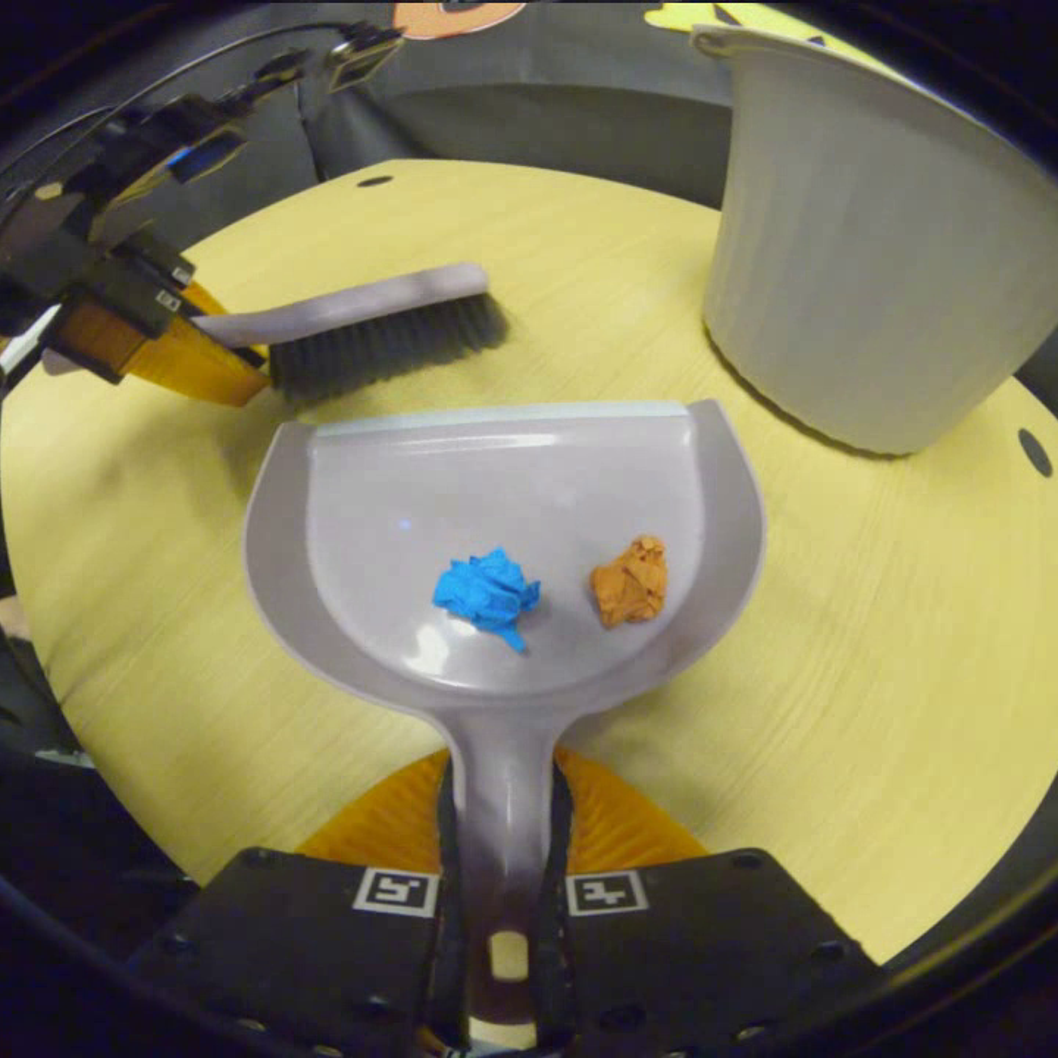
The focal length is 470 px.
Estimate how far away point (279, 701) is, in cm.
16.5
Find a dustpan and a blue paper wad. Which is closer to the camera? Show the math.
Dustpan: at (506, 515), depth: about 18.7 cm
Blue paper wad: at (488, 589), depth: about 16.2 cm
Depths: 16.2 < 18.7
Closer to the camera: blue paper wad
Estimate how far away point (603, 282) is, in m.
0.274
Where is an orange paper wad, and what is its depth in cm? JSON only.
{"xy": [631, 579], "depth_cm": 16.5}
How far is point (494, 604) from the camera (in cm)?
16.1
